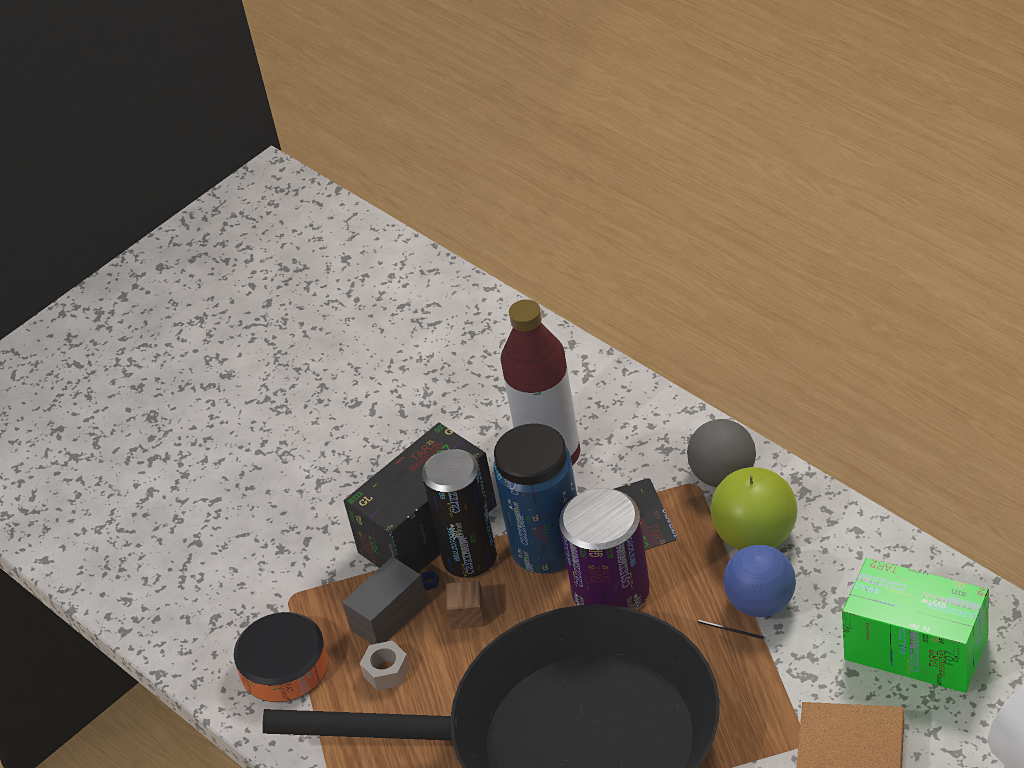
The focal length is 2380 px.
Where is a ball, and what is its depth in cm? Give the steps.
Pixel: (759, 580)
Edges: (723, 581), (795, 581)
Size in the image = 795 - 723 = 72 px
Actual size ≈ 6.6 cm
Distance = focal length · actual size / size in the image = 2380 · 6.6 / 72 = 218.2 cm
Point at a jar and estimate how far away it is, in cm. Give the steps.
Pixel: (534, 494)
Edges: (501, 505), (575, 491)
Size in the image = √((575 - 501)² + (505 - 491)²) = 75 px
Actual size ≈ 7.0 cm
Distance = focal length · actual size / size in the image = 2380 · 7.0 / 75 = 222.1 cm
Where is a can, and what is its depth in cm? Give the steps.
Pixel: (459, 513)
Edges: (433, 519), (486, 507)
Size in the image = √((486 - 433)² + (519 - 507)²) = 54 px
Actual size ≈ 5.1 cm
Distance = focal length · actual size / size in the image = 2380 · 5.1 / 54 = 224.8 cm
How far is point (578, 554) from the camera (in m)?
2.168
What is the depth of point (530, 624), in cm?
218.5
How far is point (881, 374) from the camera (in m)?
3.260
